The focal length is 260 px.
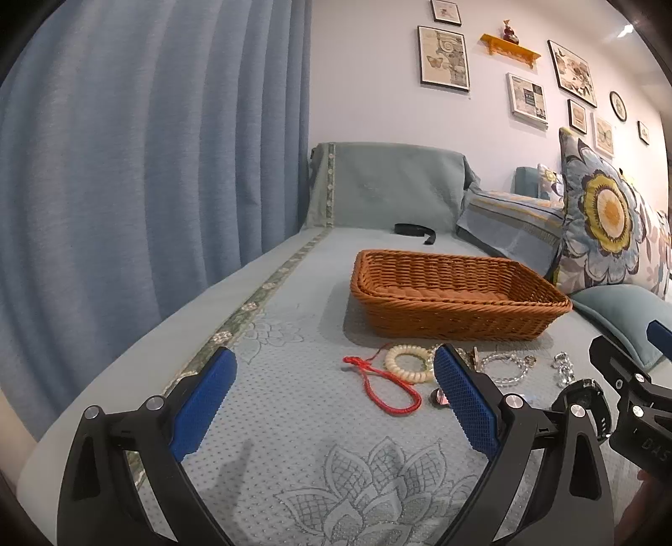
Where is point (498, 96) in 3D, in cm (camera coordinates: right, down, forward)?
(100.0, -111.3, 104.6)

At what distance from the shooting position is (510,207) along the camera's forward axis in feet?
2.376

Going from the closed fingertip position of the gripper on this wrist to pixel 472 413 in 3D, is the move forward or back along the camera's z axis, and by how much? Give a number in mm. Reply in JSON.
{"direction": "back", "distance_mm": 60}

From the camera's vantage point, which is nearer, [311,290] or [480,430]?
[480,430]

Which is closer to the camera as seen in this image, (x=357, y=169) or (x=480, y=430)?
(x=480, y=430)

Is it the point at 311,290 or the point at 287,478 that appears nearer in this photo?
the point at 287,478

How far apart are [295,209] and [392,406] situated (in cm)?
117.8

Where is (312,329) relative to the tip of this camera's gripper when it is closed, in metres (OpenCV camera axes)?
(-0.028, 0.028, 0.181)

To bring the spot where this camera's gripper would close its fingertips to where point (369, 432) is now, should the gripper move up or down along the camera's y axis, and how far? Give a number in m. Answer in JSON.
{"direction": "down", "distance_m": 0.081}

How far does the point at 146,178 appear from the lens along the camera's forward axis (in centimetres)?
37.8

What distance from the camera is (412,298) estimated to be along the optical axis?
0.248 meters

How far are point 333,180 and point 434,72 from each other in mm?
935

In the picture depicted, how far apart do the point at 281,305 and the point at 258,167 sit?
22.71 inches

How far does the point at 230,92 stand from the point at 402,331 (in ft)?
2.341

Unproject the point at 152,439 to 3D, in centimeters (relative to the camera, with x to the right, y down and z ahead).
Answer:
(-5.0, 4.4, 4.6)

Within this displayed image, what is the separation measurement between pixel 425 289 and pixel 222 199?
0.547 m

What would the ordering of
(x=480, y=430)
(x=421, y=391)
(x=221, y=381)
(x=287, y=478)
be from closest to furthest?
(x=480, y=430), (x=221, y=381), (x=287, y=478), (x=421, y=391)

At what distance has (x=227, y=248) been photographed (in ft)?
2.213

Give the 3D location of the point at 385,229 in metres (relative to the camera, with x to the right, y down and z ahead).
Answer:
(0.235, -0.225, 1.179)

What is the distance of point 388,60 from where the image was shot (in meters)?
1.089

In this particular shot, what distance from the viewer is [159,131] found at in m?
0.364

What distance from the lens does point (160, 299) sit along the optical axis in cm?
43.9

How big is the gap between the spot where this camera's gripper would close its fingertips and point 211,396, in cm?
6.8

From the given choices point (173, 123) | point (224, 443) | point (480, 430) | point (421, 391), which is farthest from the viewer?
point (173, 123)

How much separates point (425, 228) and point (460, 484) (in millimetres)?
1113

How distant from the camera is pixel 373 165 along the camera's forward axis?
1181 mm

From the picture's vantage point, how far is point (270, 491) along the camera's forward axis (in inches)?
4.67
